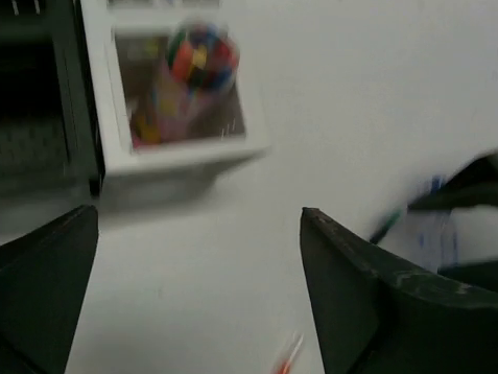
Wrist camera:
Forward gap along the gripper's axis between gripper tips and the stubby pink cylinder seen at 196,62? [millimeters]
119
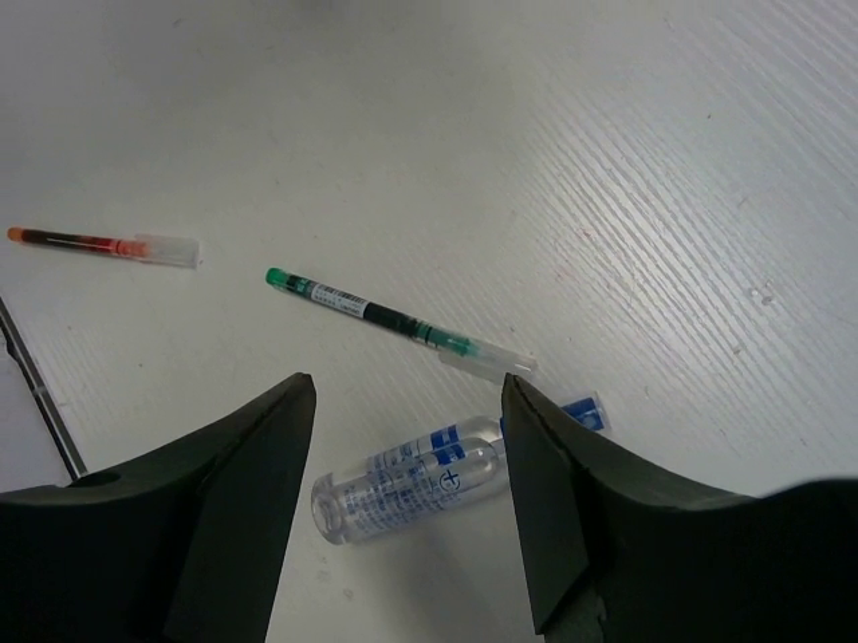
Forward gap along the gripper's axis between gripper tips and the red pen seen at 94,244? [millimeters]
151
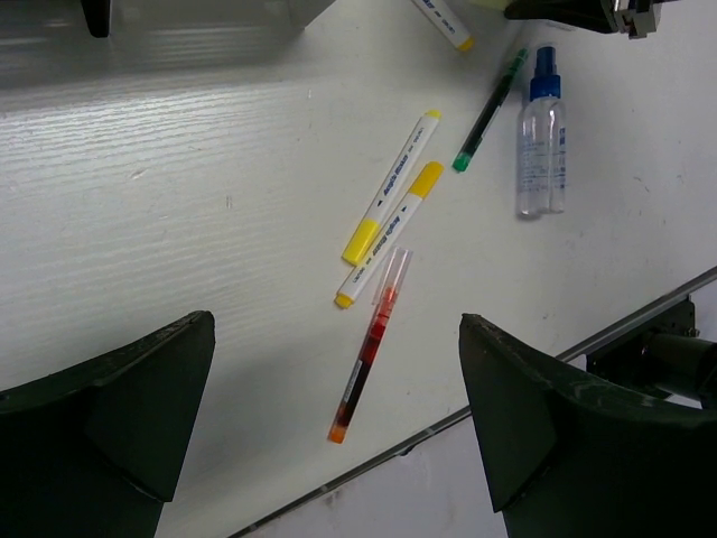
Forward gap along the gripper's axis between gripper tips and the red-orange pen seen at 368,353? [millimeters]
68
